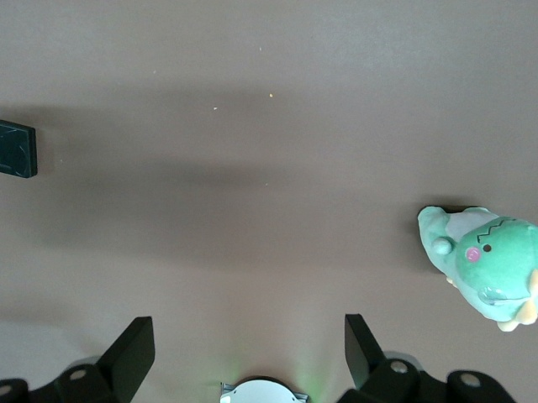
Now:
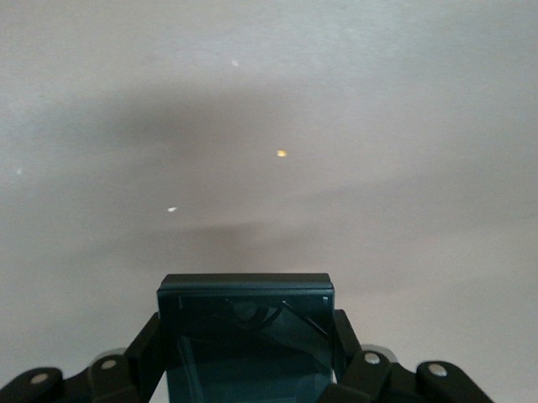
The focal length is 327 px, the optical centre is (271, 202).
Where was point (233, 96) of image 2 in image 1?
[259, 62]
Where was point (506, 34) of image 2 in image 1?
[385, 66]
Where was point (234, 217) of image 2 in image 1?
[245, 119]
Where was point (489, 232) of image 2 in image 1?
[367, 163]
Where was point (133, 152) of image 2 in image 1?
[209, 75]
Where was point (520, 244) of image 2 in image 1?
[382, 175]
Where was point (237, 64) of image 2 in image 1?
[264, 48]
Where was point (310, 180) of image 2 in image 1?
[284, 110]
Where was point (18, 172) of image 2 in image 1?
[157, 71]
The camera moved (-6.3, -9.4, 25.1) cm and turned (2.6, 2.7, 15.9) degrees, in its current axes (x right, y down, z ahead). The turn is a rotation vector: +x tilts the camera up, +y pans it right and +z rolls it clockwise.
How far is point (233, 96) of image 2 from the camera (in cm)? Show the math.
Match in image 1: (259, 62)
Lens distortion: small
Corrected for the turn = (259, 62) rotated by (-2.6, -2.7, -15.9) degrees = (209, 89)
Disparity in x = 209 − 233 = -24 px
Pixels from centre = 209 − 271 = -62 px
Depth = (focal length × move right − pixels from centre × move ahead) ÷ disparity = (327 × (-6.3) − (-62) × 25.1) ÷ (-24) = (-2060.1 − (-1556.2)) ÷ (-24) = -503.9 ÷ (-24) = 21.0 cm
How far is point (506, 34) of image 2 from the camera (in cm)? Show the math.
Match in image 1: (385, 66)
Lens distortion: small
Corrected for the turn = (385, 66) rotated by (-2.6, -2.7, -15.9) degrees = (328, 62)
Disparity in x = 328 − 506 = -178 px
Pixels from centre = 328 − 271 = 57 px
Depth = (focal length × move right − pixels from centre × move ahead) ÷ disparity = (327 × (-6.3) − 57 × 25.1) ÷ (-178) = (-2060.1 − 1430.7) ÷ (-178) = -3490.8 ÷ (-178) = 19.6 cm
